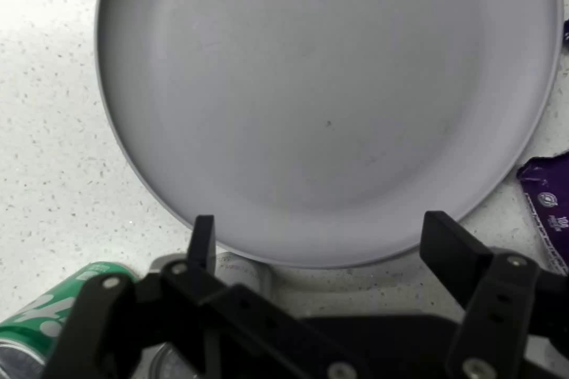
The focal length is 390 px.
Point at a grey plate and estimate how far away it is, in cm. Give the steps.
Location: (306, 131)
Opposite edges: (114, 134), (531, 134)
Size in the image = 531 - 114 = 417 px
Actual size ≈ 24.8 cm
Depth = focal length · actual size / size in the image = 390 · 24.8 / 417 = 23.2 cm
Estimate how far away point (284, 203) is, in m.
0.25
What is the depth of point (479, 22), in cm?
22.3
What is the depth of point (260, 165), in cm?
24.9
